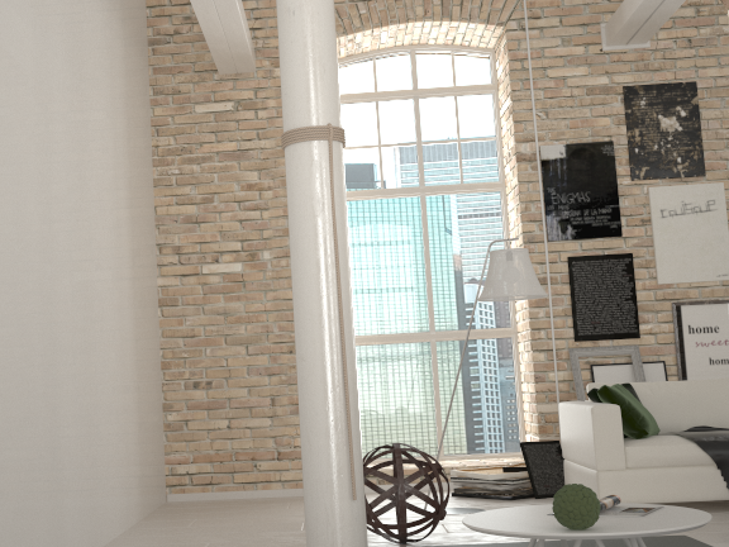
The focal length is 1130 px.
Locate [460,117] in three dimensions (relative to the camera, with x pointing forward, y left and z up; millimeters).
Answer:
(10074, -833, 1383)

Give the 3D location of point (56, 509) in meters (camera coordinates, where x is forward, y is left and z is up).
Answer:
(5.54, 1.54, -1.18)

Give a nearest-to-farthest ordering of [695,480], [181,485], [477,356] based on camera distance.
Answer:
[695,480] < [181,485] < [477,356]

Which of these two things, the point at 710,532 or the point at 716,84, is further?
the point at 716,84

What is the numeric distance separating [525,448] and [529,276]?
1.56 m

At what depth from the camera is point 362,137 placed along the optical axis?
10.0m

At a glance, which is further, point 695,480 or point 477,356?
point 477,356

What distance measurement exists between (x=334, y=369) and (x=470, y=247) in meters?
5.69

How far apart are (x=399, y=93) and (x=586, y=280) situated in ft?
7.67

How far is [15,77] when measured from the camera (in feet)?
17.1

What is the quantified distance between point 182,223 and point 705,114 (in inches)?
170

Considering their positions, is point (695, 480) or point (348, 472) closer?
point (348, 472)

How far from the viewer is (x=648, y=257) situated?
9300mm

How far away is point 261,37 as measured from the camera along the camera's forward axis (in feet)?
30.8

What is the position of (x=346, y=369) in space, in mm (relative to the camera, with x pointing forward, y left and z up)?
(4402, 75, -370)

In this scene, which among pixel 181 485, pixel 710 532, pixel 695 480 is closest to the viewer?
pixel 710 532

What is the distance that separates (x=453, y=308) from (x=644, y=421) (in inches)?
114

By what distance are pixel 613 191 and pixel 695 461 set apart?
2884 millimetres

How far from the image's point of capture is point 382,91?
10058 millimetres

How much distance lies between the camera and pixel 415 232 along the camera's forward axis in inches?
392

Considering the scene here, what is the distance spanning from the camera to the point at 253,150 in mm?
9312

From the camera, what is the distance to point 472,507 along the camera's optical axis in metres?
7.84

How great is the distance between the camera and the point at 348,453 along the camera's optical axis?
173 inches
